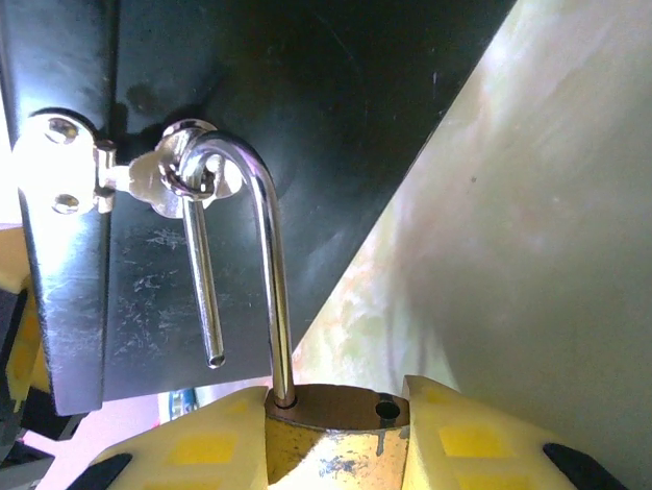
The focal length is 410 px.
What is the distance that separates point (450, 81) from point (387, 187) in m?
0.032

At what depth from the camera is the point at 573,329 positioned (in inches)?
2.76

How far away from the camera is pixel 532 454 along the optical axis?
2.39 inches

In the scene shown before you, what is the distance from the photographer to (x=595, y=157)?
0.220 feet

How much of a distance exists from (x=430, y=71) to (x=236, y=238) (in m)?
0.063

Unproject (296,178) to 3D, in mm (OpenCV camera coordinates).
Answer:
(-7, -16, 100)

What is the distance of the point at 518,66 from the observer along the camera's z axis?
0.262 ft

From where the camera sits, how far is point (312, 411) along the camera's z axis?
0.257ft

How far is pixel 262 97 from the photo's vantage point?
80 mm

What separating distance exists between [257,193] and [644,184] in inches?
2.41

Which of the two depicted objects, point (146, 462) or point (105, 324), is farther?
point (105, 324)

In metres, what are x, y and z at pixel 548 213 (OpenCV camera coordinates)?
(0.041, -0.006, 0.074)

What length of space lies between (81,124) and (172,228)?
0.034 meters

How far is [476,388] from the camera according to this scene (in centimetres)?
8.8

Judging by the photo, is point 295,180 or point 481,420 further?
point 295,180

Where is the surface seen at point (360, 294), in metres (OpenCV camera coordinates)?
(0.011, 0.016, 0.128)

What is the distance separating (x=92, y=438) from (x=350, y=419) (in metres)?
0.629

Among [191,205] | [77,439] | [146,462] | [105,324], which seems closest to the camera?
[146,462]

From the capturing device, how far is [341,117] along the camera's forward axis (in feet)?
0.296

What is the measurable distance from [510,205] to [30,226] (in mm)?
100

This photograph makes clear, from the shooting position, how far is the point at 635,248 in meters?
0.062

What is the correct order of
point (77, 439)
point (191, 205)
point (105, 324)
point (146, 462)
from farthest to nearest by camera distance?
1. point (77, 439)
2. point (105, 324)
3. point (191, 205)
4. point (146, 462)
